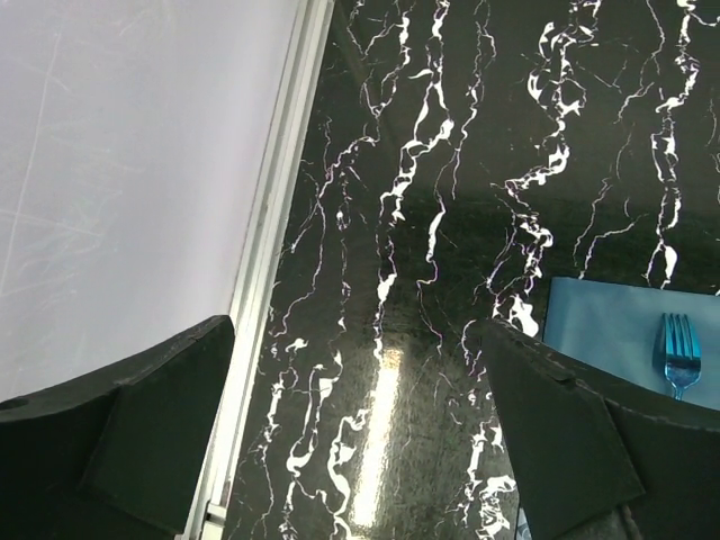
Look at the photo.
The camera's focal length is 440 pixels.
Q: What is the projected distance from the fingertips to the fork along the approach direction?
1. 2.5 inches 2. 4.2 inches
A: 2. 4.2 inches
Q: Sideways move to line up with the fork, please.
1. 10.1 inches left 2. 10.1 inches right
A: 2. 10.1 inches right
